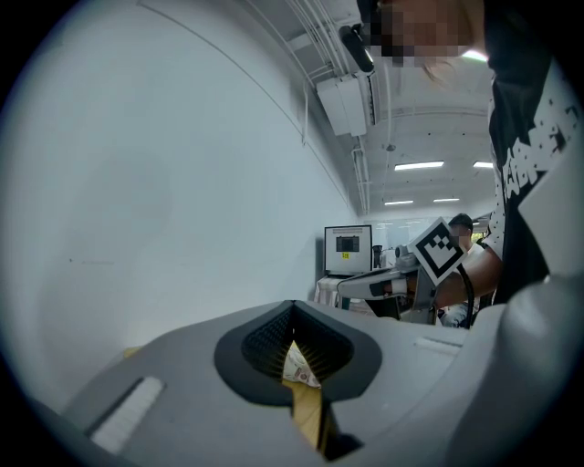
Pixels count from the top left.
pixel (202, 272) depth (from camera): 0.43 m.
deeper object, pixel (254, 252) vs pixel (324, 128): Pixel (324, 128).
distance camera to pixel (392, 167): 3.46 m.
